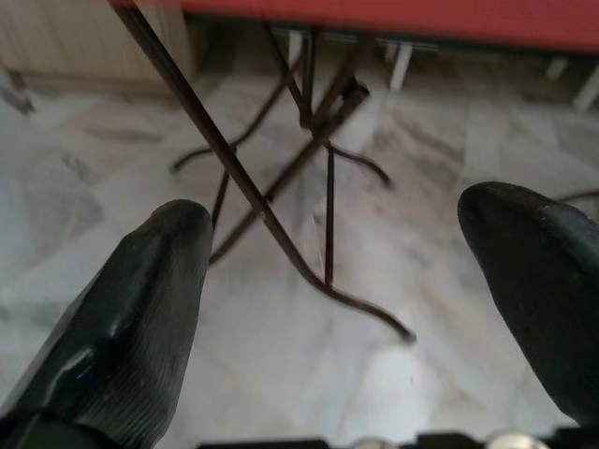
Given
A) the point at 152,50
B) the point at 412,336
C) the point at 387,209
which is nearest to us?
the point at 152,50

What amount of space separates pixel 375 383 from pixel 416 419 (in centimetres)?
9.7

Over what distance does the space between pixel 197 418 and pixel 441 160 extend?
103.5 centimetres

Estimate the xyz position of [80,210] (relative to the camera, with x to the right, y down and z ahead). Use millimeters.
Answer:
(-573, -24, 994)

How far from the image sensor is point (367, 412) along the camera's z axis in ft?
2.39

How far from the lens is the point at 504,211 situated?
8.5 cm

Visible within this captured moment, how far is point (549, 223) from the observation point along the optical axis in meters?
0.07

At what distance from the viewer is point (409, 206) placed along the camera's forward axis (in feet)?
3.58

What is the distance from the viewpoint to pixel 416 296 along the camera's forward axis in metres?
0.89

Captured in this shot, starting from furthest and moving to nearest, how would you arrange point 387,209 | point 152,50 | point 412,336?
point 387,209 > point 412,336 > point 152,50

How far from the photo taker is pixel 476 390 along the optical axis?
0.77 metres

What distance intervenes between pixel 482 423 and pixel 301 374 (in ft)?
1.19

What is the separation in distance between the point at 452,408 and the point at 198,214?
815 mm

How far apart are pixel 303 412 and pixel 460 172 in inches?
34.83

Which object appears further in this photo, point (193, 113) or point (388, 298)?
point (388, 298)

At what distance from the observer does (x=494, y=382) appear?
2.556 ft

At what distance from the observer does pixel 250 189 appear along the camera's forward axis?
1.892 feet

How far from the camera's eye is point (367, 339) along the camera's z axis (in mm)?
822

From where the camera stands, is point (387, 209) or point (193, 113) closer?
point (193, 113)

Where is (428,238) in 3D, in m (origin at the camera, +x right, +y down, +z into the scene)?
(0.351, 0.049, 1.013)

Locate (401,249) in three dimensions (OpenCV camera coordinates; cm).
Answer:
(27.1, 7.6, 98.0)

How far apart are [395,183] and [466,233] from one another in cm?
108.2

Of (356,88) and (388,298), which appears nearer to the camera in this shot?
(356,88)
